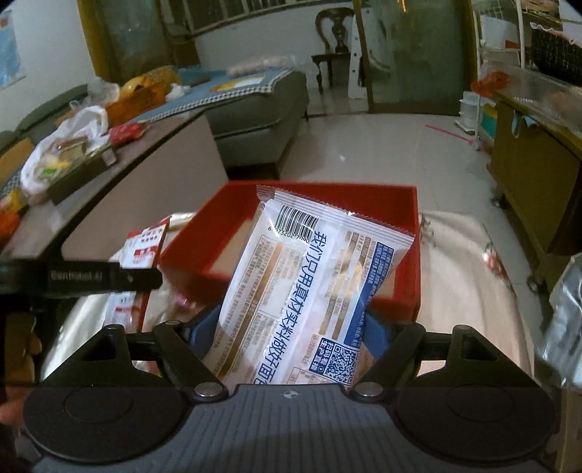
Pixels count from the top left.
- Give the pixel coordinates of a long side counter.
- (x=120, y=160)
